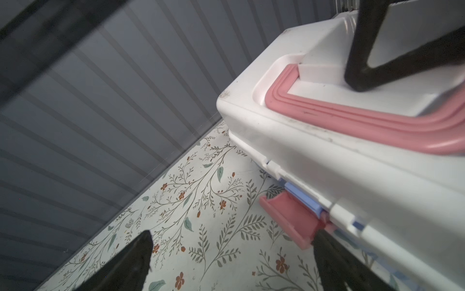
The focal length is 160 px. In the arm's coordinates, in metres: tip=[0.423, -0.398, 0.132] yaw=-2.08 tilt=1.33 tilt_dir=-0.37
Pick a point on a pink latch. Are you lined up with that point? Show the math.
Pink latch: at (299, 222)
Spot straight below the gripper: (289, 279)
Offset right in the picture: about 0.032 m
Offset up in the picture: about 0.025 m
Picture right, in the arm's axes = (cos(yaw), sin(yaw)) = (cos(-2.08), sin(-2.08)) = (-0.487, -0.873)
Picture up, in the arm's axes = (-sin(yaw), cos(yaw)) = (0.873, -0.487)
Move = offset right * picture right + offset up * picture up = 0.032 * (-0.487, -0.873) + 0.025 * (0.873, -0.487) = (0.006, -0.040) m
Target = tip + move = (0.423, -0.398) + (0.006, -0.040) = (0.429, -0.438) m
Length of the move = sqrt(0.006^2 + (-0.040)^2) = 0.040 m
Lined up (within 0.02 m)? 0.040 >= 0.02, so no
